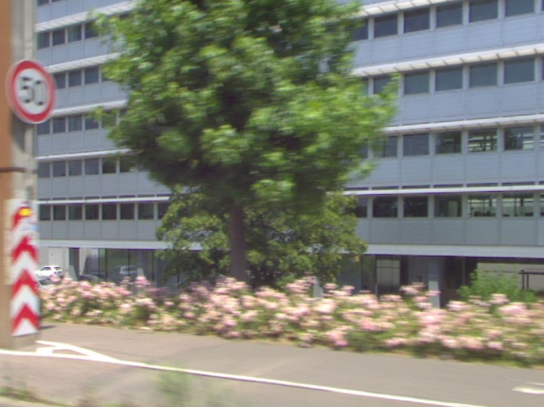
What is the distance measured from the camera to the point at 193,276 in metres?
31.0

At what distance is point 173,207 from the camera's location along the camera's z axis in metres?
25.5

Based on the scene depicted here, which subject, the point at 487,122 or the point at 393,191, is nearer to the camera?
the point at 487,122

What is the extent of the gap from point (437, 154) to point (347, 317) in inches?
1222

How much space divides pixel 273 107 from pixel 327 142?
0.83m

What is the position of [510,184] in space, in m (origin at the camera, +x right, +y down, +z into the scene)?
(12.53, -0.92, 35.59)

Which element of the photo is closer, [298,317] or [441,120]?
[298,317]

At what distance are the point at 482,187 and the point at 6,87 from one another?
101ft

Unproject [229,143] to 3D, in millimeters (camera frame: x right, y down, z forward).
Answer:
(-546, -725, 8242)

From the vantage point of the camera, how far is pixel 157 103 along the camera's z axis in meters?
9.23

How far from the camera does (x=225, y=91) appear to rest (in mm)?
8547

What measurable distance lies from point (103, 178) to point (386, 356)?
146ft

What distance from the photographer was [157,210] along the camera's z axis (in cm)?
4694

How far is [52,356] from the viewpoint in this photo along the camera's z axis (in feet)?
24.2

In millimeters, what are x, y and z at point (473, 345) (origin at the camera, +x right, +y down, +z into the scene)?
(2126, 1448, 7036)

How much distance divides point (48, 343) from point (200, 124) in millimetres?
3383

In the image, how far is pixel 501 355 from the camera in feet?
23.2

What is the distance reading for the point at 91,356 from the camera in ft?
24.1

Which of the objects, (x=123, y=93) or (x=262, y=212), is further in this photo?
(x=123, y=93)

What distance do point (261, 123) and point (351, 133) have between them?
121 cm

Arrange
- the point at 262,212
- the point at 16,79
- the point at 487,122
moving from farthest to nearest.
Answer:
the point at 487,122 → the point at 262,212 → the point at 16,79

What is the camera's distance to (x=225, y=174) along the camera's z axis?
9169 mm

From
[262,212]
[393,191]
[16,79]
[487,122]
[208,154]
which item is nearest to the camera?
[16,79]
